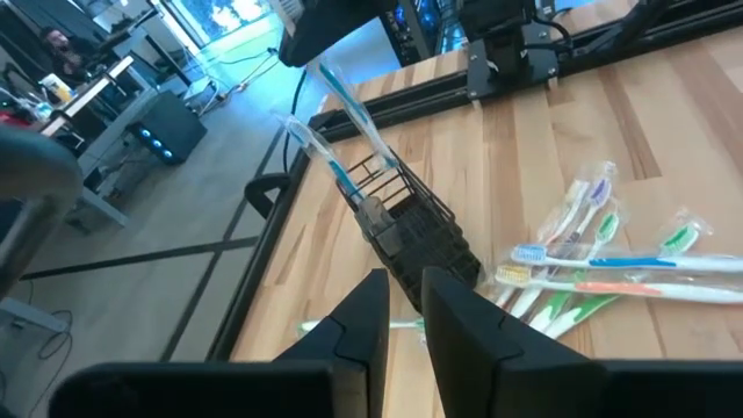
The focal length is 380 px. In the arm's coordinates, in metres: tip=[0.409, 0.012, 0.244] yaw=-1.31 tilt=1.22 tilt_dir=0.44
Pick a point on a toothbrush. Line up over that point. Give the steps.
Toothbrush: at (685, 237)
Going straight down, the gripper lands: below the image
Error right in the image ≈ 0.161 m
Error up in the image ≈ 0.146 m
Image right, in the arm's axes = (cos(yaw), sin(yaw)) = (cos(-1.31), sin(-1.31)) = (0.258, -0.966)
Image up, in the arm's axes = (-sin(yaw), cos(yaw)) = (0.966, 0.258)
Move = error right · image right + error up · image up = 0.161 · (0.258, -0.966) + 0.146 · (0.966, 0.258) = (0.183, -0.118) m
New position = tip + move = (0.409, 0.012) + (0.183, -0.118) = (0.592, -0.106) m
Distance to move = √(0.183² + (-0.118)²) = 0.218 m
Already lined up (within 0.02 m)? 0.218 ≥ 0.02, so no
